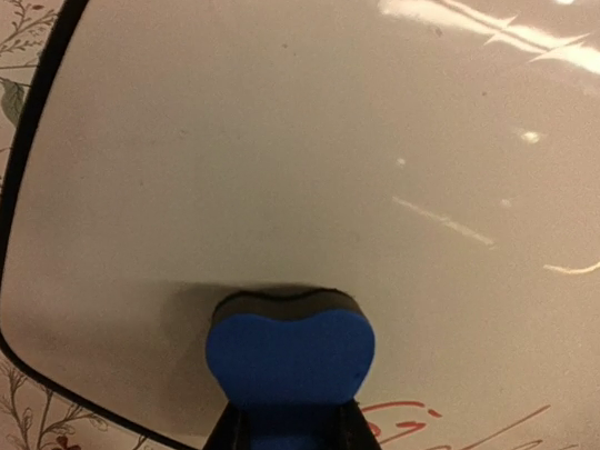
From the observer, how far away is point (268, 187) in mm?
84

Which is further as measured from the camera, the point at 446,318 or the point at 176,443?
the point at 176,443

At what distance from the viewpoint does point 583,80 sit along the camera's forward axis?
0.238ft

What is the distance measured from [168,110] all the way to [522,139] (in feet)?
0.273

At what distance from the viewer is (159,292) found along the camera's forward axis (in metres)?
0.097

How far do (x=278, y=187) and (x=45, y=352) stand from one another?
0.352 ft

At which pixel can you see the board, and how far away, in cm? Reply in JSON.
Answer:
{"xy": [326, 147], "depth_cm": 8.0}

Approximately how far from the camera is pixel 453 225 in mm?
90

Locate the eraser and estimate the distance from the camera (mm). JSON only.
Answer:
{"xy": [288, 352], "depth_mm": 79}

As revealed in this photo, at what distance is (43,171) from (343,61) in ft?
0.262

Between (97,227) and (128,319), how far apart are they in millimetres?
30

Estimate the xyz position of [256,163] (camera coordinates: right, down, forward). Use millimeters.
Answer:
(-10, -13, 82)

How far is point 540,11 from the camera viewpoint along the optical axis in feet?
0.217

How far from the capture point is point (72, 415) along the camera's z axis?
12.8 centimetres

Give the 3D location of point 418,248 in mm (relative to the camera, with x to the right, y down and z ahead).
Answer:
(30, 6, 92)

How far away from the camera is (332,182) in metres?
0.084

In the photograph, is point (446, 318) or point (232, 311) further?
point (446, 318)

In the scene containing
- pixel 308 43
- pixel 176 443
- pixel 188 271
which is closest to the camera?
pixel 308 43

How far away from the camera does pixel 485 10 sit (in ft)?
0.220
